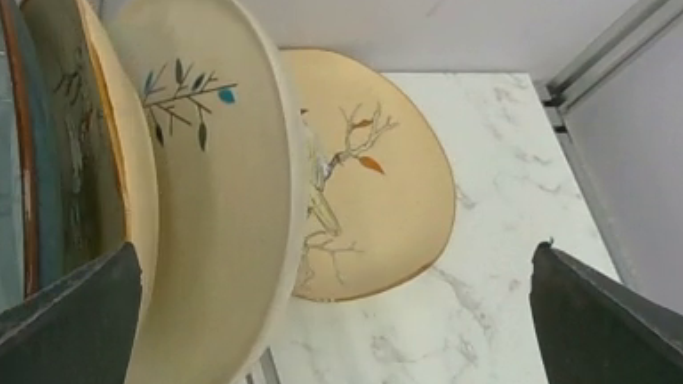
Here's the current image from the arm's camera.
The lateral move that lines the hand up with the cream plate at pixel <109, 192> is 3.0 inches left.
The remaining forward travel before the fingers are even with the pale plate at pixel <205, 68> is 6.2 inches.
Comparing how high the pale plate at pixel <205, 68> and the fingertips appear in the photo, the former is higher.
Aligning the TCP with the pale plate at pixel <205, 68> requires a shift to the left.
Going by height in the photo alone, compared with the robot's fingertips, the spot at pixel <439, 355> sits lower.
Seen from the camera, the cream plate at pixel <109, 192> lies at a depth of 9.3 inches.
